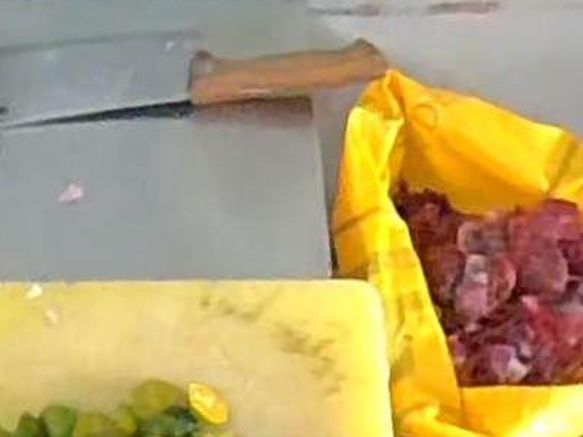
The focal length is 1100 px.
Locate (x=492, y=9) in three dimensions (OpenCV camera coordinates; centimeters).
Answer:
(17.4, -18.2, 97.0)

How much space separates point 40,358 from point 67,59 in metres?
0.271

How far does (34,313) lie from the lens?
0.676m

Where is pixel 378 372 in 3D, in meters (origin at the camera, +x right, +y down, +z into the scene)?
(0.052, 0.092, 0.667)

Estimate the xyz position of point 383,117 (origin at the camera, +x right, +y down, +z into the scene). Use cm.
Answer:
(7.4, -8.2, 90.1)

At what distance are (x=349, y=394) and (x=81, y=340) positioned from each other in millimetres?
167

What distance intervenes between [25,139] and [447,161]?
13.21 inches

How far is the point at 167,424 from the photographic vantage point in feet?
2.046

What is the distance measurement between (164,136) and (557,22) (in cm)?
38.4

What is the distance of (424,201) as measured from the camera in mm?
950

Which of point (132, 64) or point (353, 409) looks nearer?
point (353, 409)

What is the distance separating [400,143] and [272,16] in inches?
6.15

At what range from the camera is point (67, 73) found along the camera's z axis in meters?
0.836

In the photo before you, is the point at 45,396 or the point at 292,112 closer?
the point at 45,396

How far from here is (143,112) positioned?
2.730ft

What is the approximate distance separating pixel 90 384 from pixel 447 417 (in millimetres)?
241

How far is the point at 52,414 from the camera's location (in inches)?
24.85

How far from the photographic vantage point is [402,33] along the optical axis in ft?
3.222

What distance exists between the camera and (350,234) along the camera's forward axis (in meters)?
0.843

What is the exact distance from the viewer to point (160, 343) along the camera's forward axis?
678mm
